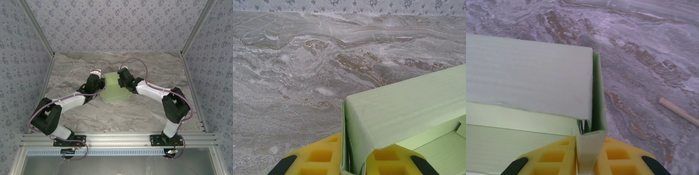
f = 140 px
1. left or right to line up w/ the thin tan stick at column 679, row 110?
(1) left
(2) right
2
2. In the approach direction, what's the distance between the fingertips and the thin tan stick at column 679, row 110?
(1) 106 millimeters
(2) 230 millimeters
1
